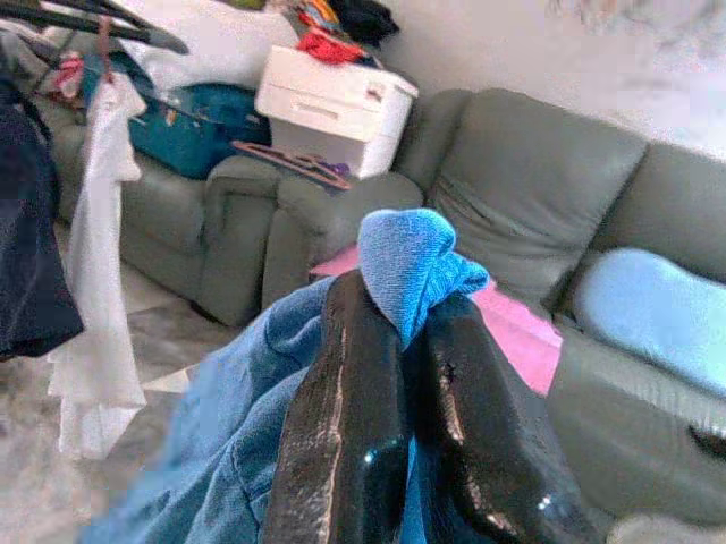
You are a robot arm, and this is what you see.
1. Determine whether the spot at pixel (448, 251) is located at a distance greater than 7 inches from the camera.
no
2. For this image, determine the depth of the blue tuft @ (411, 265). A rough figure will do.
3 inches
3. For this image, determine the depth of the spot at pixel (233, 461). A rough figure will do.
4 inches
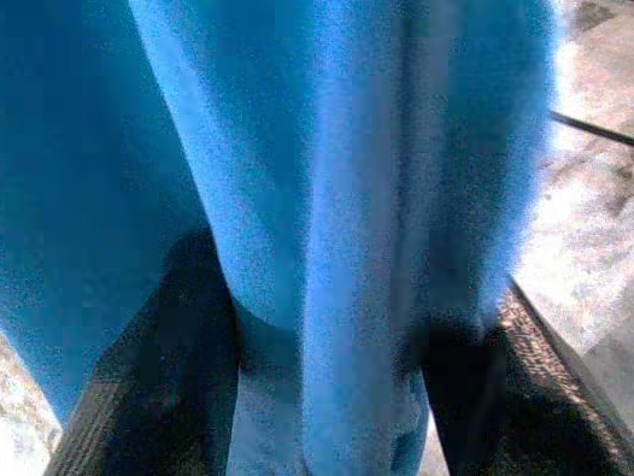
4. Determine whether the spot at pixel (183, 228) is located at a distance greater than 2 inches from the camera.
yes
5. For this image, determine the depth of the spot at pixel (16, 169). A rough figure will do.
3 inches
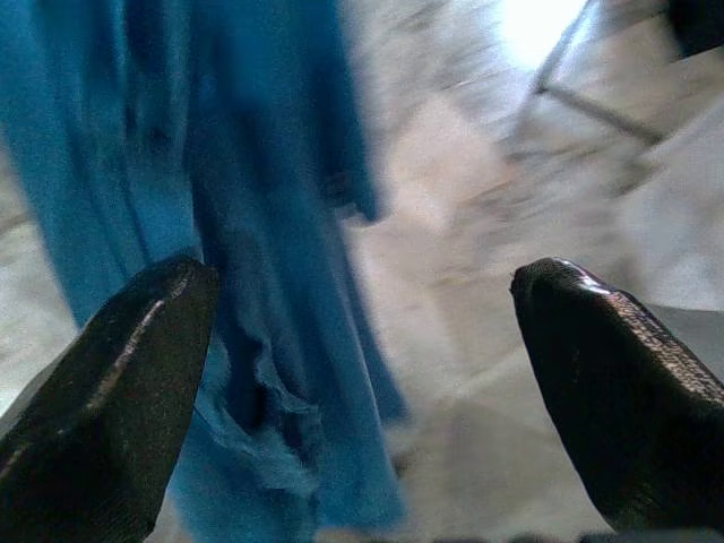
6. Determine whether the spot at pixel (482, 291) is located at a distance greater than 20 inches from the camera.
yes
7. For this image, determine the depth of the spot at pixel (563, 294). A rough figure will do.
3 inches
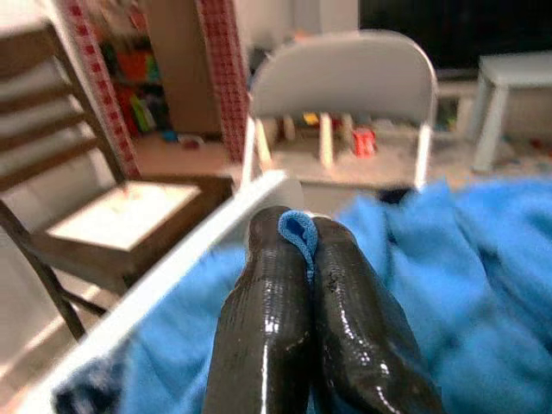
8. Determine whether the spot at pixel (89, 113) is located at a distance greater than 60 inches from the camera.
no
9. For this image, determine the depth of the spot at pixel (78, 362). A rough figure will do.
9 inches
